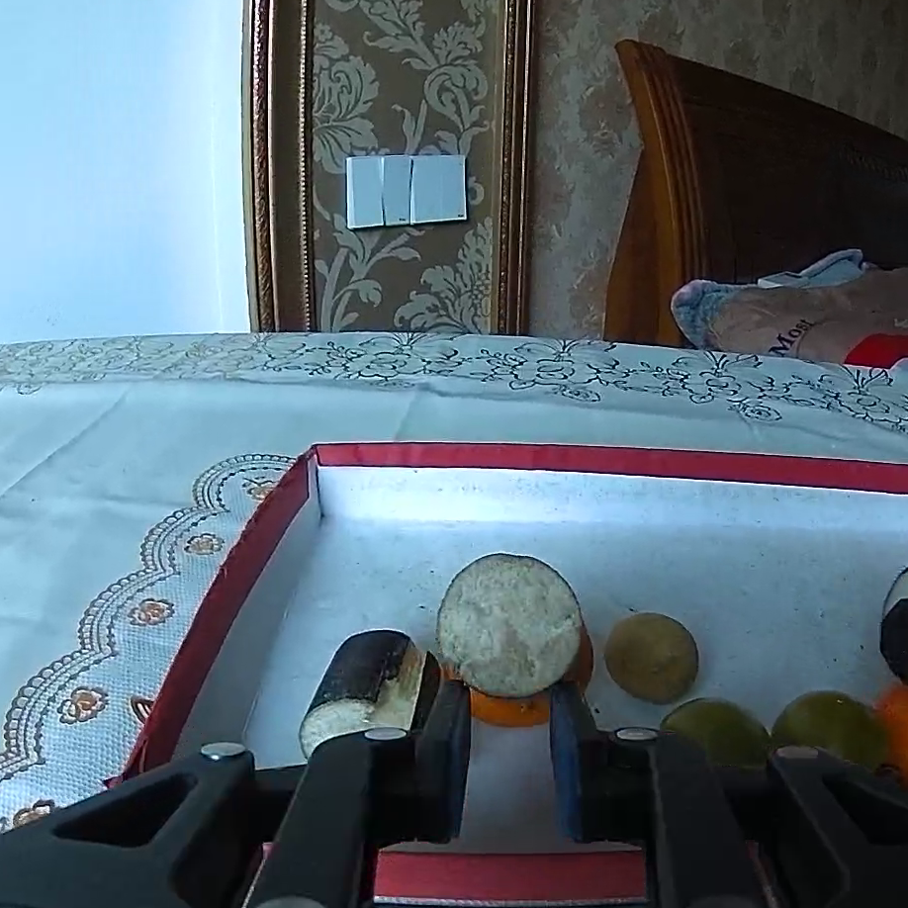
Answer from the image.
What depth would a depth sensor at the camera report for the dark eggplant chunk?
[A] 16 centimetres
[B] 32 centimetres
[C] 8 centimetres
A
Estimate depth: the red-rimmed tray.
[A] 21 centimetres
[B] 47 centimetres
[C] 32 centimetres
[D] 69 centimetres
C
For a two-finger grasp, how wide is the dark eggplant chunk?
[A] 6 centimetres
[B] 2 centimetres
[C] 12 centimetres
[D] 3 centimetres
D
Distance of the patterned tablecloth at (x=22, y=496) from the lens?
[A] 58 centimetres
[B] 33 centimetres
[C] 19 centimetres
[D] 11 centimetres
B
